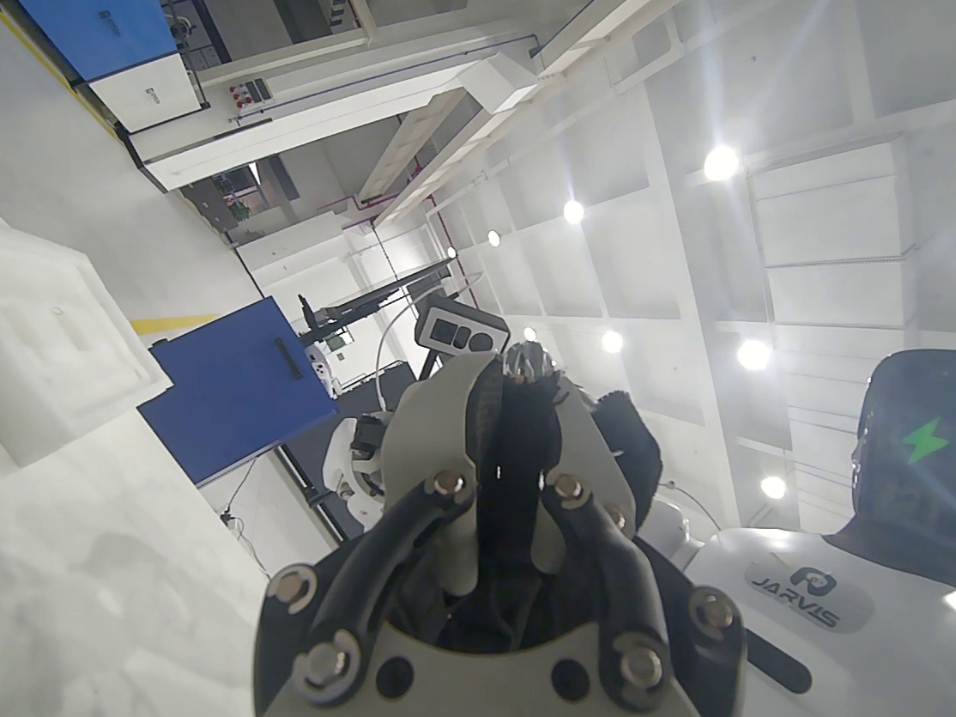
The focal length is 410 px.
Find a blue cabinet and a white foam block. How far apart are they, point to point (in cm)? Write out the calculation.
Blue cabinet: at (226, 391), depth ≈ 120.2 cm
White foam block: at (39, 339), depth ≈ 33.6 cm
Gap in the image plane ≈ 37.9 cm
Depth gap = 120.2 - 33.6 = 86.6 cm
Straight-line distance = √(gap in the image plane² + depth gap²) = √(37.9² + 86.6²) = 94.5 cm
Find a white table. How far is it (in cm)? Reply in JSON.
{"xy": [88, 614], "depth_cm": 27.3}
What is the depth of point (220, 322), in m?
1.196
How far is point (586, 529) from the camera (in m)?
0.084
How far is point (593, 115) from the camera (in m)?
3.876
